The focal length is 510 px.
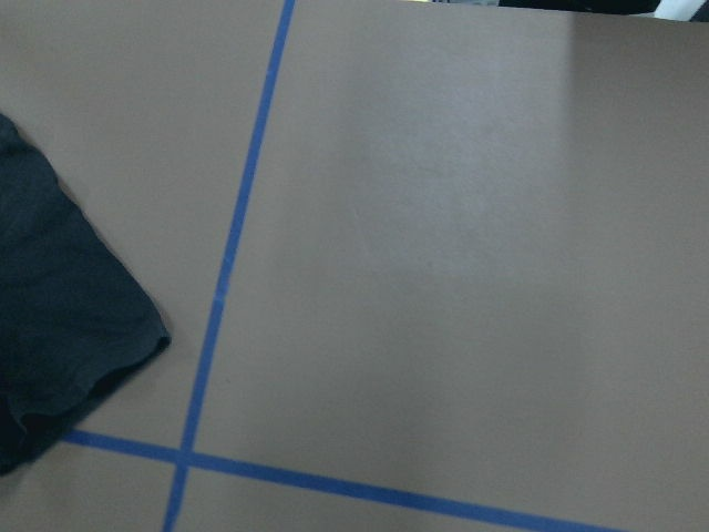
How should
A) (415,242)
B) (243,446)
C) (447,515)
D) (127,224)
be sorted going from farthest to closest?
(127,224) → (415,242) → (243,446) → (447,515)

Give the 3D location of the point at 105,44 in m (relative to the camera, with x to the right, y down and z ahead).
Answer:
(-0.229, -0.201, 0.468)

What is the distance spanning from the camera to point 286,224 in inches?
16.01

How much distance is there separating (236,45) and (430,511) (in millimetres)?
408

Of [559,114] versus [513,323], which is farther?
[559,114]

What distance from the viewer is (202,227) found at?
41.2 centimetres

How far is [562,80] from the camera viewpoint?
1.372ft

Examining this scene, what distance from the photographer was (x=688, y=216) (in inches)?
14.94

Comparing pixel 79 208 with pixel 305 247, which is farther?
pixel 79 208

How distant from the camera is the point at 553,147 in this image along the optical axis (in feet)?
1.324

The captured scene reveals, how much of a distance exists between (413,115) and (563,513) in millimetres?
311

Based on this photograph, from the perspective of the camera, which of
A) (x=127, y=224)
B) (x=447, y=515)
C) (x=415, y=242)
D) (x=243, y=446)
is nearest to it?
(x=447, y=515)

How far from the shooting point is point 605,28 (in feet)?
1.402

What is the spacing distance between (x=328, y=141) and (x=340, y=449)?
24.0 centimetres

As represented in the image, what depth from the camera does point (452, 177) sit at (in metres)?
0.404

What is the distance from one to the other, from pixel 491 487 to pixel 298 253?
21.6 cm

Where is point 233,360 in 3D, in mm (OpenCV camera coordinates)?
(-91, 72, 382)

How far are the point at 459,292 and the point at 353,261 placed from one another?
0.271 feet

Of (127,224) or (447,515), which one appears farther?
(127,224)

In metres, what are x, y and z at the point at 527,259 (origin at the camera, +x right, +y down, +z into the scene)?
(0.128, -0.003, 0.382)

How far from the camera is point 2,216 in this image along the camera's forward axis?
0.425 meters

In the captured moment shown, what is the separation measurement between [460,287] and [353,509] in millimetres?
172

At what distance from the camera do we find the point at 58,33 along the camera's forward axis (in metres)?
0.476
